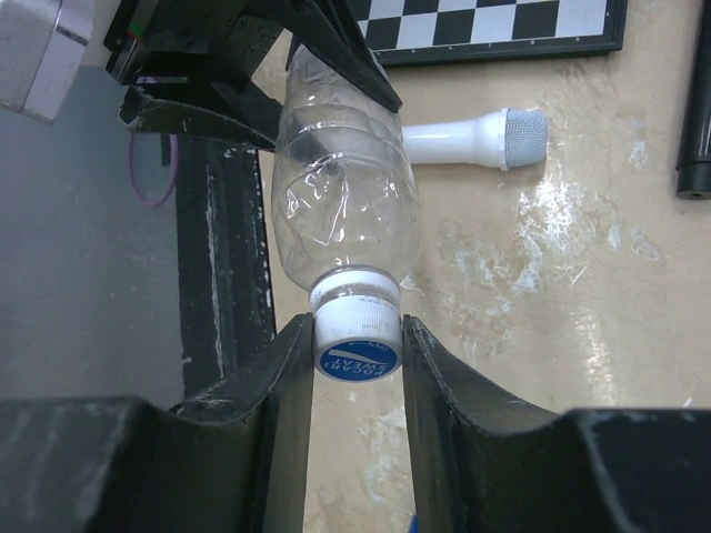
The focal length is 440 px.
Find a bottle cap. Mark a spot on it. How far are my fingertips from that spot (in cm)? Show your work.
Where the fingertips would meet: pixel (360, 325), depth ≈ 14.9 cm
Bottle cap: pixel (357, 327), depth ≈ 13.0 cm
Forward = object depth − fingertip depth = 13.0 − 14.9 = -1.9 cm
Right of the fingertips ≈ -0.1 cm
Down from the fingertips ≈ -0.2 cm
Total distance = √(forward² + right² + down²) = √((-1.9)² + (-0.1)² + (-0.2)²) = 1.9 cm
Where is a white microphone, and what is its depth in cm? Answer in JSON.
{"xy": [504, 139], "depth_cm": 33.8}
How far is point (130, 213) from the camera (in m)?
0.523
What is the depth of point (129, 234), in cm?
51.8
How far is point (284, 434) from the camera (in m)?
0.090
